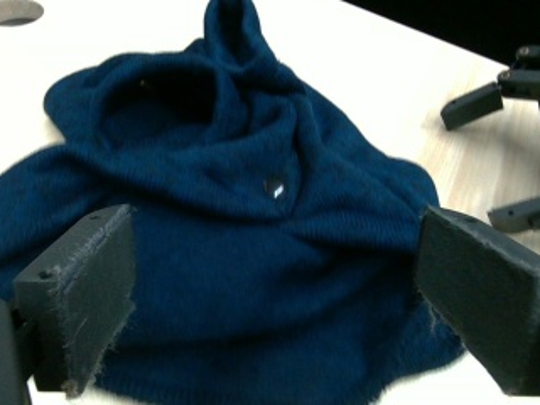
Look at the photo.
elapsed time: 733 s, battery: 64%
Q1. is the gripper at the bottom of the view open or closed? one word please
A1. open

Q2. Please report the distance between the lens and the spot at <253, 31>. A rough figure will do.
A2. 208 mm.

Q3. The spot at <515, 188> and the dark blue knitted garment near <240, 228>: which of them is farther from the lens?
A3. The spot at <515, 188>.

Q4. Measure the spot at <253, 31> to the dark blue knitted garment near <240, 228>, straight line. A rough figure will do.
A4. 124 mm.

Q5. Camera-to-spot at <76, 37> range? A rough figure will do.
A5. 291 mm.

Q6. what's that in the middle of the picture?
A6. a crumpled dark blue knit

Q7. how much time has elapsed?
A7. 733 s

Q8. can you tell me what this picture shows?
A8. a crumpled dark blue knitted cloth lies on a pale surface between two dark gripper fingers, with part of another dark gripper-like device at the right edge.

